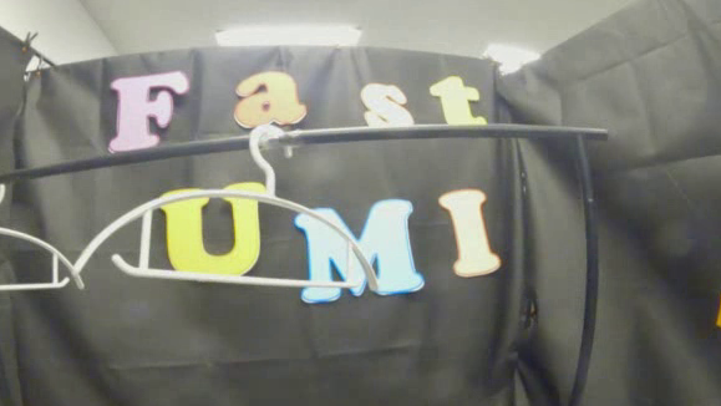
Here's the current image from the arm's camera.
[INFO] the surface at x=265, y=216 depth: 3.9 feet
[INFO] the surface at x=360, y=179 z distance from camera: 4.2 feet
[INFO] depth order the surface at x=272, y=404 vs the surface at x=194, y=3 - farther: The surface at x=194, y=3
[INFO] Euclidean distance the surface at x=265, y=216 to the surface at x=4, y=318: 3.0 feet
[INFO] the surface at x=110, y=30 distance from viewpoint: 7.3 feet
